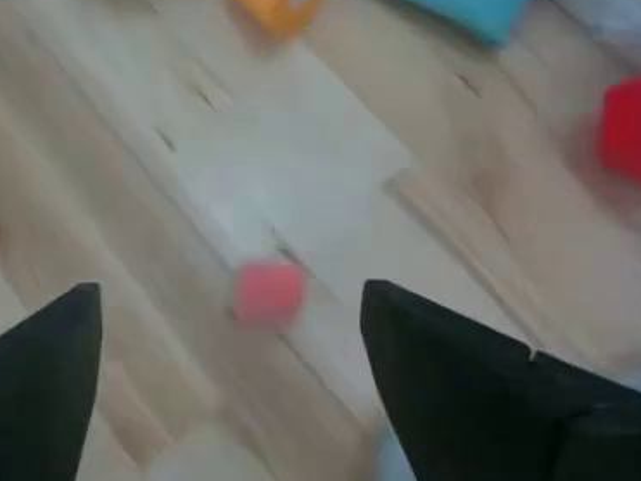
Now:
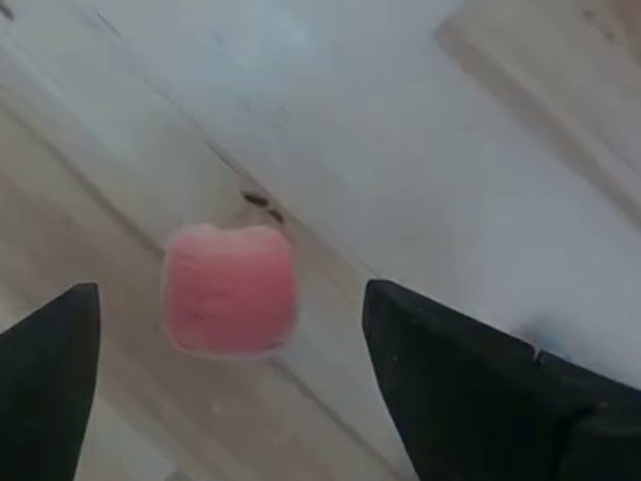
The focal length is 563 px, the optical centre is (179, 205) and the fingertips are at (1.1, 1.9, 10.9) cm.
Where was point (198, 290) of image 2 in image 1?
[249, 294]
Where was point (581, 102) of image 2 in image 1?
[457, 226]
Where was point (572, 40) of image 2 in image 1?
[453, 196]
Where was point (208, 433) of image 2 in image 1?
[243, 378]
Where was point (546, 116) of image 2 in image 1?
[439, 231]
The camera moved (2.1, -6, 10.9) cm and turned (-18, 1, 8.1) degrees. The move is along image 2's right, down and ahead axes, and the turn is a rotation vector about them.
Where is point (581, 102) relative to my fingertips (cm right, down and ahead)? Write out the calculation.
Match in image 1: (457, 226)
Lens distortion: small
Corrected for the turn = (457, 226) rotated by (18, -1, -8.1) degrees = (446, 5)
Parallax in x = 446 − 581 = -135 px
Pixels from centre = 446 − 179 = 267 px
Depth = (focal length × move right − pixels from centre × move ahead) / parallax = (563 × 2.1 − 267 × 10.9) / (-135) = (1182.3 − 2910.3) / (-135) = -1728 / (-135) = 12.8 cm
Right of the camera ≈ 9.3 cm
Down from the camera ≈ -2.4 cm
From the fingertips = (right, down, depth) − fingertips = (9.3, -2.4, 12.8) − (1.1, 1.9, 10.9) = (8.2, -4.3, 1.9) cm
Between the fingers? no
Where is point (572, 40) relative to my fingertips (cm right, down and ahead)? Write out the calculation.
Match in image 1: (453, 196)
Lens distortion: small
Corrected for the turn = (453, 196) rotated by (18, -1, -8.1) degrees = (442, -28)
Parallax in x = 442 − 572 = -130 px
Pixels from centre = 442 − 179 = 263 px
Depth = (focal length × move right − pixels from centre × move ahead) / parallax = (563 × 2.1 − 263 × 10.9) / (-130) = (1182.3 − 2866.7) / (-130) = -1684.4 / (-130) = 13.0 cm
Right of the camera ≈ 9.2 cm
Down from the camera ≈ -3.9 cm
From the fingertips = (right, down, depth) − fingertips = (9.2, -3.9, 13.0) − (1.1, 1.9, 10.9) = (8.1, -5.8, 2.1) cm
Between the fingers? no
